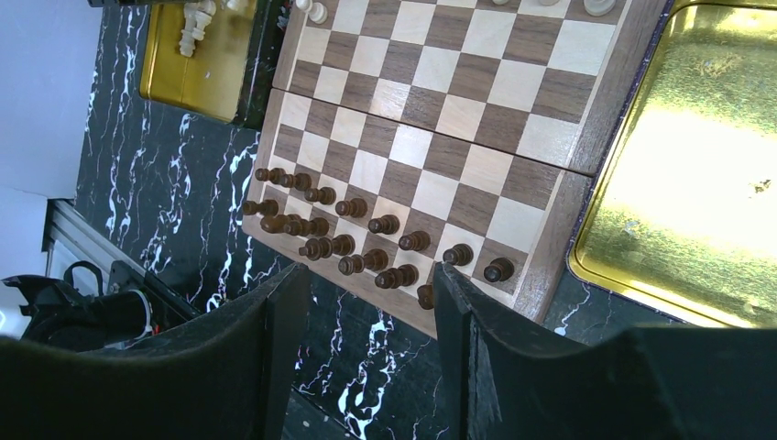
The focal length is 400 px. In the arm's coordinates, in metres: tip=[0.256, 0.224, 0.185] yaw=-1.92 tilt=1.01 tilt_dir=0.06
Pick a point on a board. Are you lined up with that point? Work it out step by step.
Board: at (492, 201)
Going straight down, the gripper lands at: (487, 252)
Error right in the image: about 0.004 m
Error up in the image: about 0.035 m
Image right, in the arm's axes = (cos(yaw), sin(yaw)) = (cos(-1.92), sin(-1.92)) = (-0.342, -0.940)
Image up, in the arm's axes = (-sin(yaw), cos(yaw)) = (0.940, -0.342)
Move = error right * image right + error up * image up = 0.004 * (-0.342, -0.940) + 0.035 * (0.940, -0.342) = (0.032, -0.016) m
Goal = tip + move = (0.256, 0.224) + (0.032, -0.016) = (0.288, 0.208) m
Length of the move = sqrt(0.032^2 + (-0.016)^2) = 0.036 m
Lined up (within 0.02 m)? 0.036 >= 0.02, so no
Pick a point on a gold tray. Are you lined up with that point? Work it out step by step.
Gold tray: at (675, 247)
Going straight down, the gripper lands at: (487, 252)
Error right in the image: about 0.108 m
Error up in the image: about 0.004 m
Image right, in the arm's axes = (cos(yaw), sin(yaw)) = (cos(-1.92), sin(-1.92)) = (-0.342, -0.940)
Image up, in the arm's axes = (-sin(yaw), cos(yaw)) = (0.940, -0.342)
Move = error right * image right + error up * image up = 0.108 * (-0.342, -0.940) + 0.004 * (0.940, -0.342) = (-0.033, -0.103) m
Goal = tip + move = (0.256, 0.224) + (-0.033, -0.103) = (0.223, 0.121) m
Length of the move = sqrt((-0.033)^2 + (-0.103)^2) = 0.108 m
Lined up (within 0.02 m)? 0.108 >= 0.02, so no
